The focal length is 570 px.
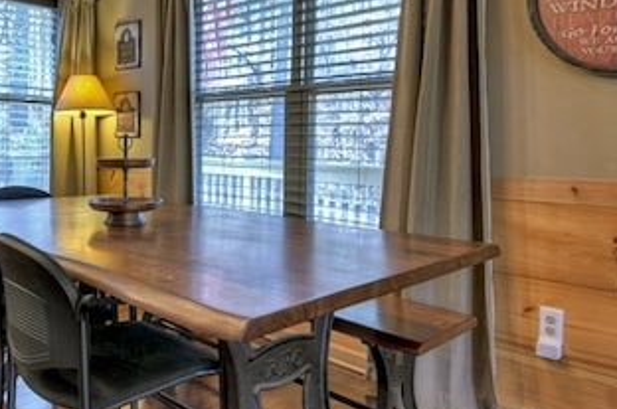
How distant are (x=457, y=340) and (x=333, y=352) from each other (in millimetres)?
698

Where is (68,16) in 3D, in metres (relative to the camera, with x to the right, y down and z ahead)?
(-1.68, -1.32, 3.66)

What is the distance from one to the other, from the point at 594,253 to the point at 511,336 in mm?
425

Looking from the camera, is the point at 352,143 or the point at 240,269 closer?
the point at 240,269

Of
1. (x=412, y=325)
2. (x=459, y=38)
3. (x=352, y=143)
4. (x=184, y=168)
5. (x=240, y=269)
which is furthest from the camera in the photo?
(x=184, y=168)

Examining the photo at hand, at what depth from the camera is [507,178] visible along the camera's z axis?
2.26 metres

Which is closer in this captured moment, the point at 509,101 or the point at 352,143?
the point at 509,101

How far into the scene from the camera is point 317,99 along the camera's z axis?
2.83m

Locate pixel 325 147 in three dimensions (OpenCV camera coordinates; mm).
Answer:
(65, -289, 2830)

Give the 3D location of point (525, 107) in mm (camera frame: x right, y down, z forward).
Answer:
(759, -362, 2206)

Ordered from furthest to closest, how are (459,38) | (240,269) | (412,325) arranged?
(459,38) → (412,325) → (240,269)

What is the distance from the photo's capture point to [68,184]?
3.82 m

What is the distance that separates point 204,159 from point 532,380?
6.53ft

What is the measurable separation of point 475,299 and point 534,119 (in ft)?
2.26

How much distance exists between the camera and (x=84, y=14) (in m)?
3.74

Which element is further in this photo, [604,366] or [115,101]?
[115,101]

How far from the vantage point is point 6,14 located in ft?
11.2

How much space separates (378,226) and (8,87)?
2.62m

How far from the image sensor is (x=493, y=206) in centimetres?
228

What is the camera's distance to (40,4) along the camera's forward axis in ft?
11.7

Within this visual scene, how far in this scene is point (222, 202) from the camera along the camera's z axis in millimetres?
3312

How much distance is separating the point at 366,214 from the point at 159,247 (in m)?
1.39

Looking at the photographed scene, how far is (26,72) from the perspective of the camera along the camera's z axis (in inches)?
140
